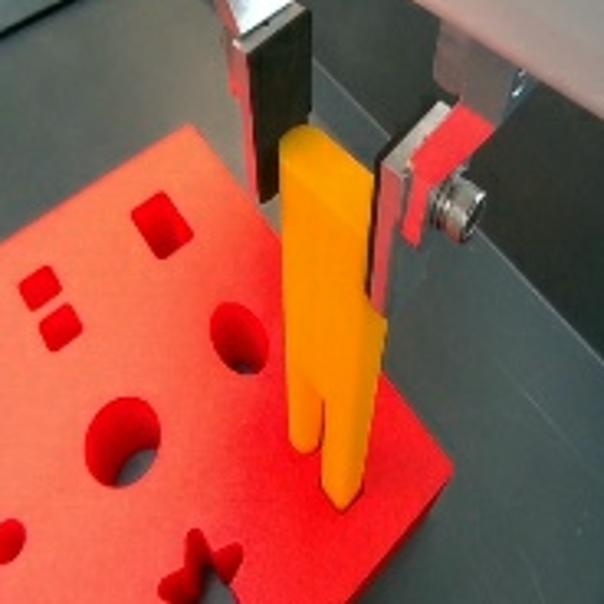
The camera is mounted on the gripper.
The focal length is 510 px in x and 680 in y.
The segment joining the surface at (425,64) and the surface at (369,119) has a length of 0.07 m.
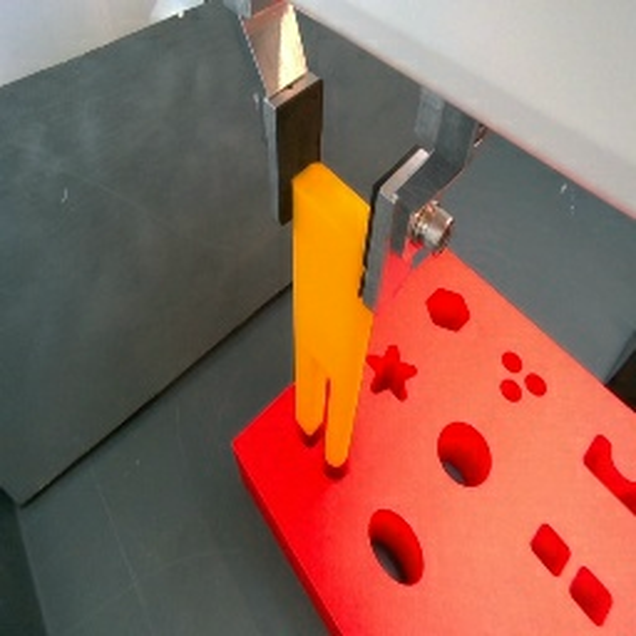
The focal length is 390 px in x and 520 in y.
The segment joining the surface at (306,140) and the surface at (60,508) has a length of 0.29 m.
